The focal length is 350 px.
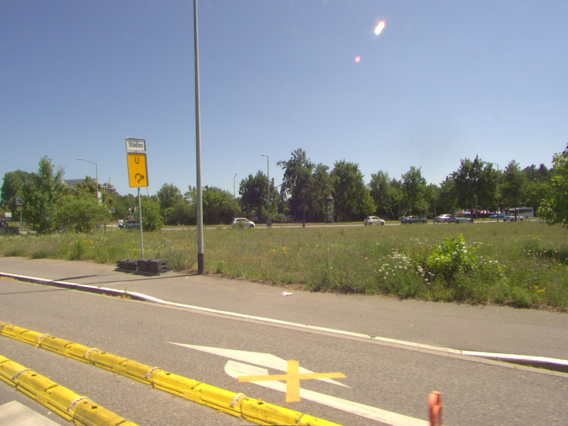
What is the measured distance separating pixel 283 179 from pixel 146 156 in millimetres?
36339

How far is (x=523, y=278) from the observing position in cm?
652

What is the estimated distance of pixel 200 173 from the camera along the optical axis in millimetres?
8940

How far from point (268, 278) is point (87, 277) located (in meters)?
4.66

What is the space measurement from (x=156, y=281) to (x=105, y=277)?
5.22 feet

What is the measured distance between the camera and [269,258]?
11393 millimetres

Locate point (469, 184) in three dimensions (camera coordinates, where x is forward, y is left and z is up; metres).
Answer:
(55.99, -29.40, 4.29)

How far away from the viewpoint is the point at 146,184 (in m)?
9.60

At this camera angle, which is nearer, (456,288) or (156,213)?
(456,288)

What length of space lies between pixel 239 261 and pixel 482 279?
6486mm

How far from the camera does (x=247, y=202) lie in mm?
72950

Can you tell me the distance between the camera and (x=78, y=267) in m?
10.2

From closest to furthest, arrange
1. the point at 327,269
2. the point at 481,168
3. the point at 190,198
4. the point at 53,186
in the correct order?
the point at 327,269 < the point at 53,186 < the point at 481,168 < the point at 190,198

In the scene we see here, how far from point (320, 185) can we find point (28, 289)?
42.0 meters

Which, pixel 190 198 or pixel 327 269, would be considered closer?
pixel 327 269

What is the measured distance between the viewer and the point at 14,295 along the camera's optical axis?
7072mm

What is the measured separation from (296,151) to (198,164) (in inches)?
1607

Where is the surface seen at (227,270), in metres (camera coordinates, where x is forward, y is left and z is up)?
(8.76, 1.45, -1.40)

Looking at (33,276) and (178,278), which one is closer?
(178,278)

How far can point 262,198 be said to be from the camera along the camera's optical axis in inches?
2856

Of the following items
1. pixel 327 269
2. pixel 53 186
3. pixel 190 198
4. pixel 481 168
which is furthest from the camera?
pixel 190 198

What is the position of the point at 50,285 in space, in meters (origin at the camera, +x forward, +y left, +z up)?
(8.21, 5.62, -1.68)

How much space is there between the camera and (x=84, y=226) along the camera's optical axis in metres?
28.0
